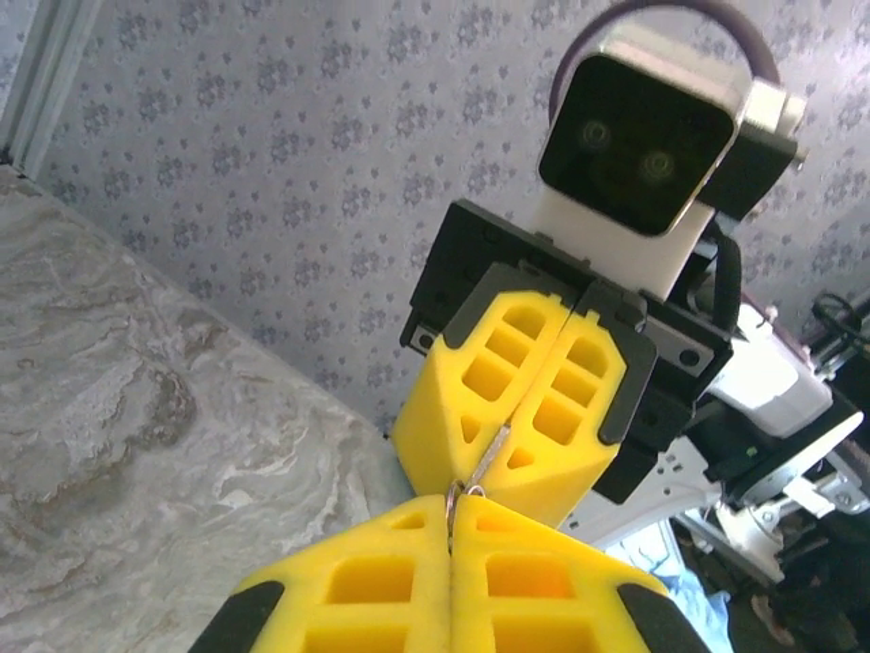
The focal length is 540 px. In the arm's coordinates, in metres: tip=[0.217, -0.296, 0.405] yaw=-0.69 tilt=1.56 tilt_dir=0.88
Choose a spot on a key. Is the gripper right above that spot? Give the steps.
Key: at (491, 450)
Going straight down, the gripper lands: below the image
Error right in the image: about 0.009 m
Error up in the image: about 0.024 m
Image right, in the arm's axes = (cos(yaw), sin(yaw)) = (cos(-0.69), sin(-0.69)) = (0.771, -0.637)
Image up, in the arm's axes = (-sin(yaw), cos(yaw)) = (0.637, 0.771)
Move = error right * image right + error up * image up = 0.009 * (0.771, -0.637) + 0.024 * (0.637, 0.771) = (0.022, 0.013) m
New position = tip + move = (0.217, -0.296) + (0.022, 0.013) = (0.239, -0.283) m
Length of the move = sqrt(0.022^2 + 0.013^2) = 0.026 m
Lined up (within 0.02 m)? 0.026 >= 0.02, so no
